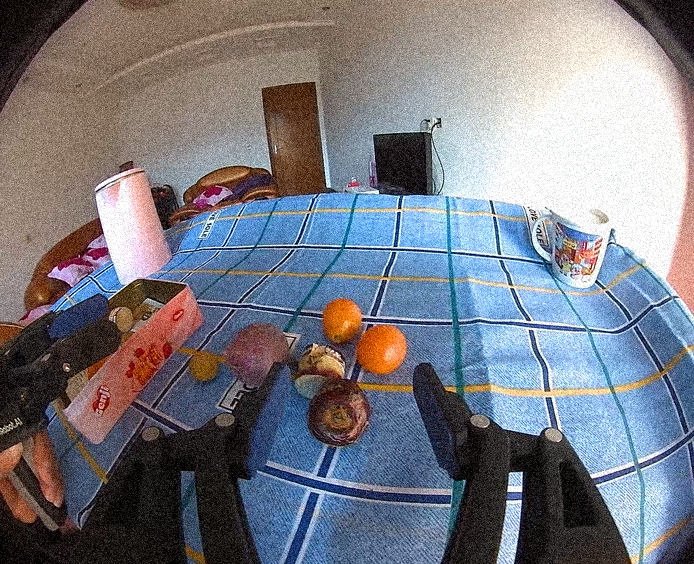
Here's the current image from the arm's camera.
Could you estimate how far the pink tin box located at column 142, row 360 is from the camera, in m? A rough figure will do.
0.19 metres.
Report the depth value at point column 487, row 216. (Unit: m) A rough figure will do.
0.37 metres.
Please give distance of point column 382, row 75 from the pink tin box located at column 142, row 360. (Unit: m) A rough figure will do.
2.58 metres.
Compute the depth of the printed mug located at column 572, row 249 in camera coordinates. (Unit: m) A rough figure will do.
0.24 metres.
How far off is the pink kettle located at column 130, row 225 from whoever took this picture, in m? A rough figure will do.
0.36 metres.
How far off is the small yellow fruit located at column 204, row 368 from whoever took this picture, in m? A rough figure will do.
0.19 metres.
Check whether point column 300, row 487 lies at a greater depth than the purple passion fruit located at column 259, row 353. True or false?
False.
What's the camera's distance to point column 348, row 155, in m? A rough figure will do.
3.12 metres.
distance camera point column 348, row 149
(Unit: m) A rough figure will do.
3.06 metres.
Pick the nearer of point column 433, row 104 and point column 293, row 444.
Point column 293, row 444.
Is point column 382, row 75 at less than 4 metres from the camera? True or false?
True.
